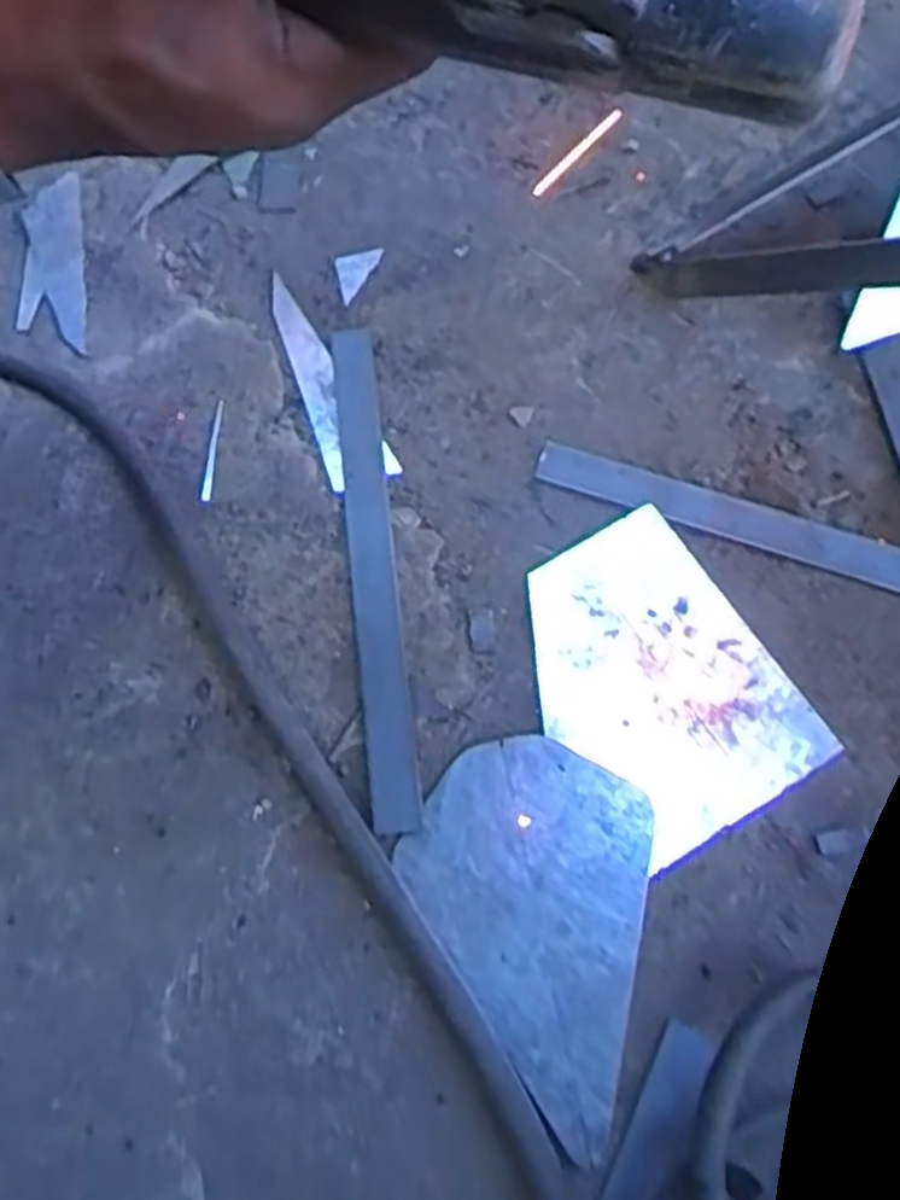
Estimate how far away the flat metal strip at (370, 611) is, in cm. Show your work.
Edges: (350, 331), (399, 836)
Real size ≈ 26.9 cm
Size in the image = √((399 − 350)² + (836 − 331)²) = 507 px
Focal length ≈ 950 px
Distance from the camera = focal length × real size ÷ size in the image = 950 × 26.9 ÷ 507 = 50.4 cm
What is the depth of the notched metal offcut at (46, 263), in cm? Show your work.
Edges: (72, 171), (72, 351)
Real size ≈ 11.1 cm
Size in the image = 351 − 171 = 180 px
Distance from the camera = focal length × real size ÷ size in the image = 950 × 11.1 ÷ 180 = 58.6 cm
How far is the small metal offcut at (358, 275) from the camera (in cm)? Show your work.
Edges: (333, 264), (383, 252)
Real size ≈ 3.2 cm
Size in the image = √((383 − 333)² + (264 − 252)²) = 51 px
Distance from the camera = focal length × real size ÷ size in the image = 950 × 3.2 ÷ 51 = 59.6 cm
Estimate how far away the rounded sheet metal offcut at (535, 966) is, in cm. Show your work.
Edges: (401, 837), (600, 1162)
Real size ≈ 17.2 cm
Size in the image = √((600 − 401)² + (1162 − 837)²) = 381 px
Distance from the camera = focal length × real size ÷ size in the image = 950 × 17.2 ÷ 381 = 42.9 cm
